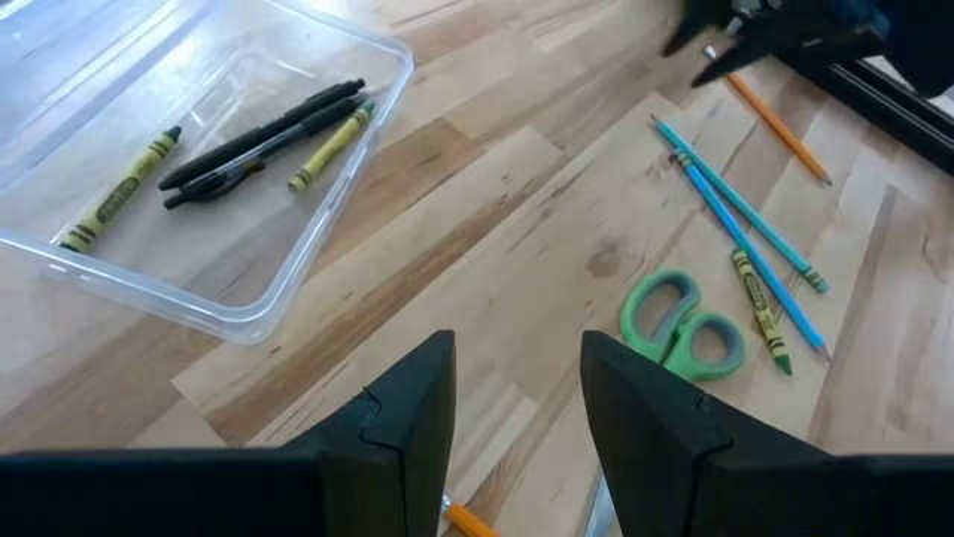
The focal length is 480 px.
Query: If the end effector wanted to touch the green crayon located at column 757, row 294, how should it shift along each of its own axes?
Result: right: 7.0 inches, down: 2.8 inches, forward: 8.1 inches
